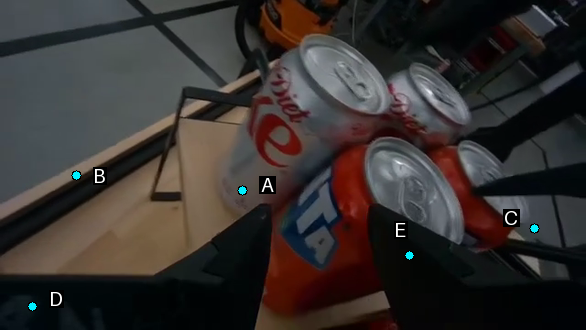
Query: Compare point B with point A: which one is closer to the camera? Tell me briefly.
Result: Checking point B against point A, the one with less depth is point A.
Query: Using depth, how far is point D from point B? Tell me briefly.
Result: The real-world distance between point D and point B is approximately 32.8 centimeters.
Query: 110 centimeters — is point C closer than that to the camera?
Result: No
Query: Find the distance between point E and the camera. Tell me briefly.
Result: Seen from the camera, point E lies at a depth of 7.5 centimeters.
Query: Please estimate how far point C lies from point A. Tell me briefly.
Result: distance from point C to point A is roughly 335.3 centimeters
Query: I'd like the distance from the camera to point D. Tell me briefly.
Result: From the lens, point D is about 3.5 centimeters away.
